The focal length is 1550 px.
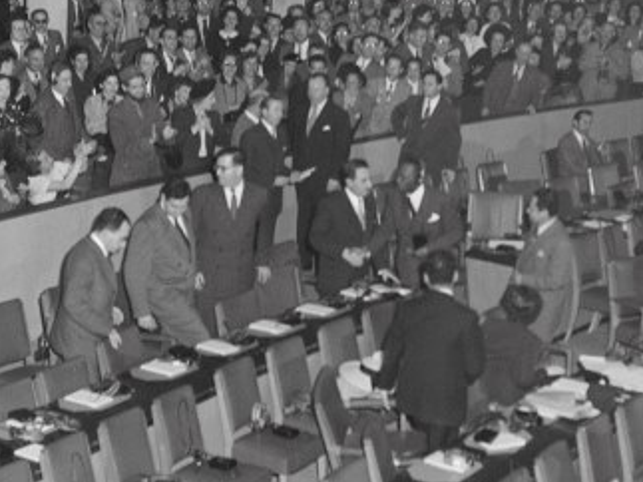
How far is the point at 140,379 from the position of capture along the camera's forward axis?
9144 mm

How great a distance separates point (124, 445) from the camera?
8.24m

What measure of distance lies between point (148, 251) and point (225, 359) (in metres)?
1.01

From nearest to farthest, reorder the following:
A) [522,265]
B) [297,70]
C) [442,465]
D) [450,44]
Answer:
[442,465] → [522,265] → [297,70] → [450,44]

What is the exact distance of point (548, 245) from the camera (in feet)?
35.0

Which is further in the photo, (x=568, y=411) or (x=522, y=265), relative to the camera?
(x=522, y=265)

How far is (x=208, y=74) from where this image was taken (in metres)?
14.6

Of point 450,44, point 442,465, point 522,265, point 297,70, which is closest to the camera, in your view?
point 442,465

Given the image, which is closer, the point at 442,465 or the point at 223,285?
the point at 442,465

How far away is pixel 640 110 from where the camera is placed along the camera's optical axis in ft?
59.8

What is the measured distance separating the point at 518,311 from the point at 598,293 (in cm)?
329

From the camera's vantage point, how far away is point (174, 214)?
33.3 ft

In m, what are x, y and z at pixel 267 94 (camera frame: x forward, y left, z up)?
(12.49, 0.43, 1.18)

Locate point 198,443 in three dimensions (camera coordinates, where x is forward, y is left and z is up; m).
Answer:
(8.78, 0.70, -1.14)

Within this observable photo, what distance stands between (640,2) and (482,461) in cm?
1292

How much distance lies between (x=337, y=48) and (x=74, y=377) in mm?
7556

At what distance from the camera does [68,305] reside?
9537 millimetres

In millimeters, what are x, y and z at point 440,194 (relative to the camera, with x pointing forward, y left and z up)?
(12137, -931, 367)

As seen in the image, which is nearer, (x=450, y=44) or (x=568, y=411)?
(x=568, y=411)

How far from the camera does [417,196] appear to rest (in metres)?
12.0

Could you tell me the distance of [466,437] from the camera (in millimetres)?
8593

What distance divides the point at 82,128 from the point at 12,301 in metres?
2.87

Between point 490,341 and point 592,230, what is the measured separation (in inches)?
163
